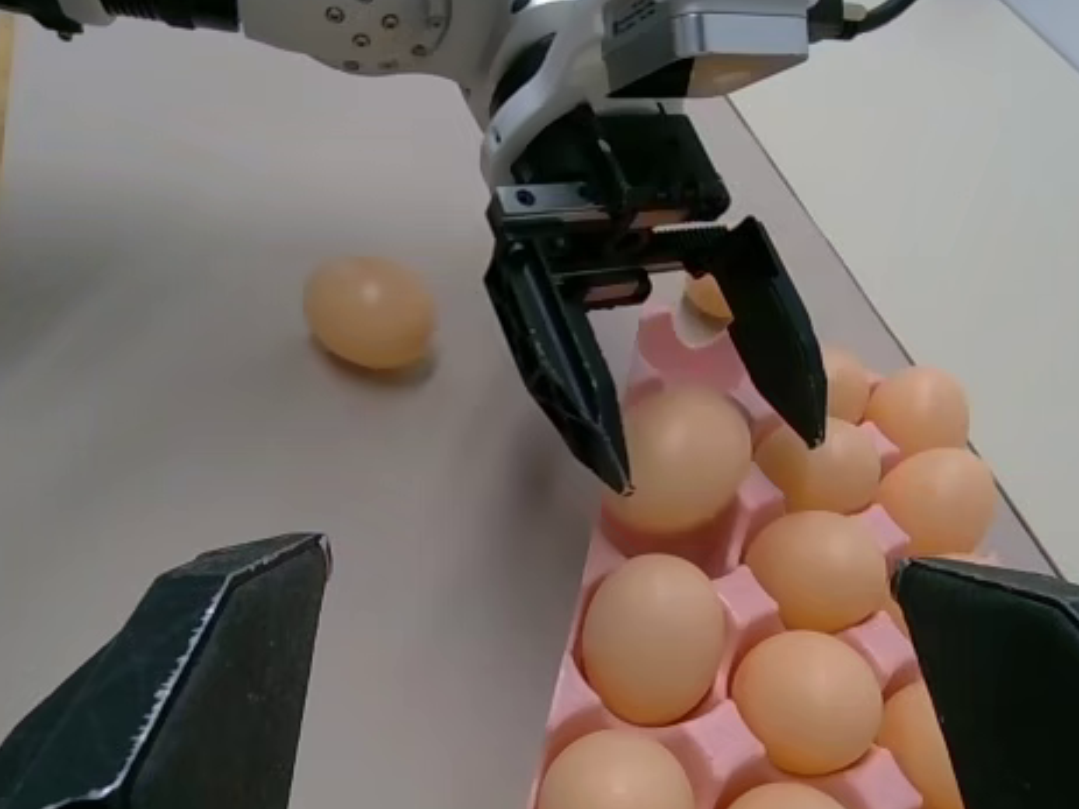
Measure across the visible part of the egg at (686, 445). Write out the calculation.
Real size ≈ 5.0 cm
Endpoints: (664, 535), (701, 388)
Apparent size = √((701 - 664)² + (535 - 388)²) = 152 px
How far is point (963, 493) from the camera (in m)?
0.310
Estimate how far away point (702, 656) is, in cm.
24.8
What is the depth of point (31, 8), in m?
0.290
